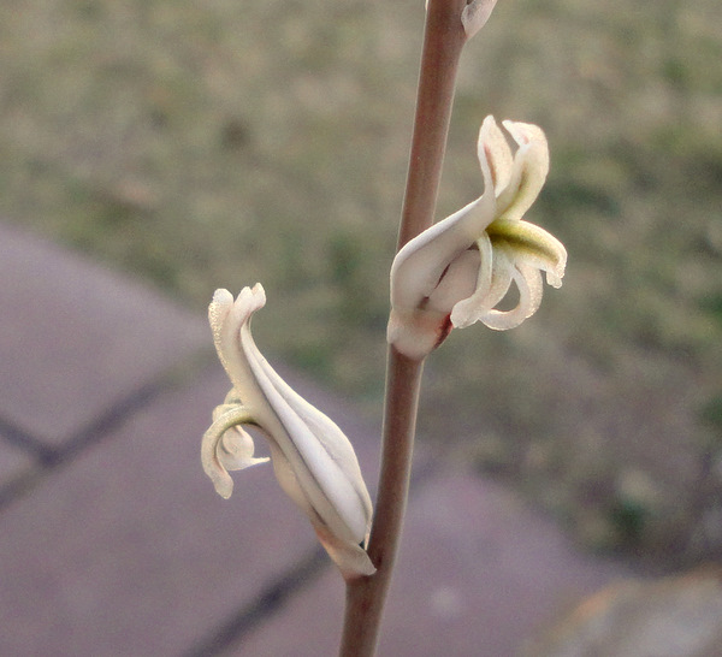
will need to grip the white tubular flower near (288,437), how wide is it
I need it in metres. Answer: To grasp the white tubular flower near (288,437), the gripper must open about 0.007 m.
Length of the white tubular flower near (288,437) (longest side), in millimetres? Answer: The longest side of the white tubular flower near (288,437) is approximately 16 mm.
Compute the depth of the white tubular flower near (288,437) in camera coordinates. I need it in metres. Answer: From the viewpoint of this photo, the white tubular flower near (288,437) is 0.083 m away.
